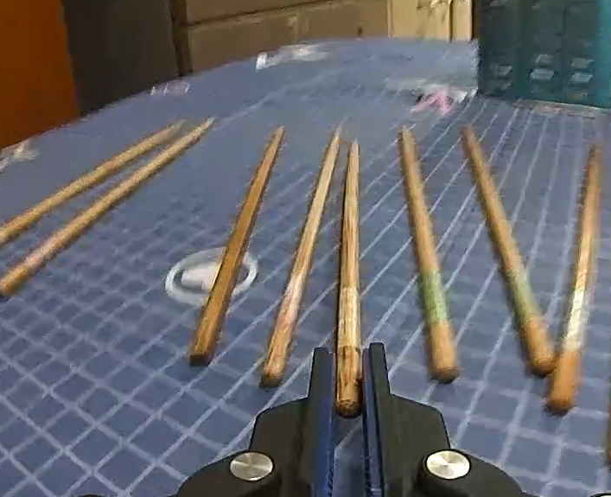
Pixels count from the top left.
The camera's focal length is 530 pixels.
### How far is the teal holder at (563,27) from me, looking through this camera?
Close to 34.8 cm.

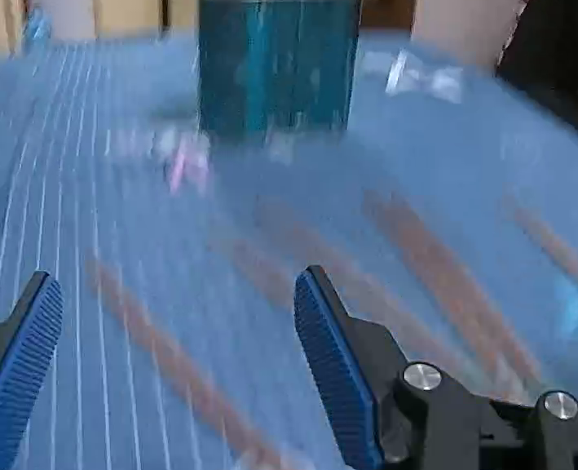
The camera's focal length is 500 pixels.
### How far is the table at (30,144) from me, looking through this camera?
Close to 40.0 cm.

